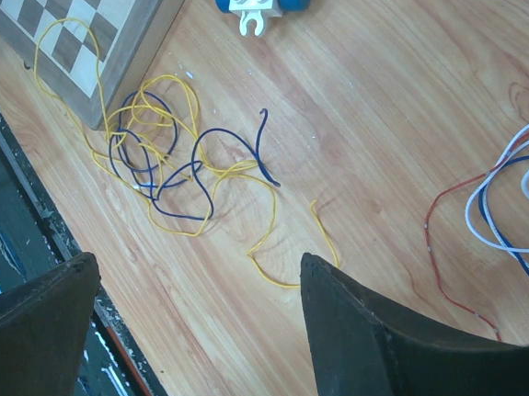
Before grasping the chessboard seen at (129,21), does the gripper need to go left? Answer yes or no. yes
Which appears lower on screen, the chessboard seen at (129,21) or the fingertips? the fingertips
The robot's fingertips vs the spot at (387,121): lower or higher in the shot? lower
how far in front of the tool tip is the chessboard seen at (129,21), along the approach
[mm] approximately 236 mm
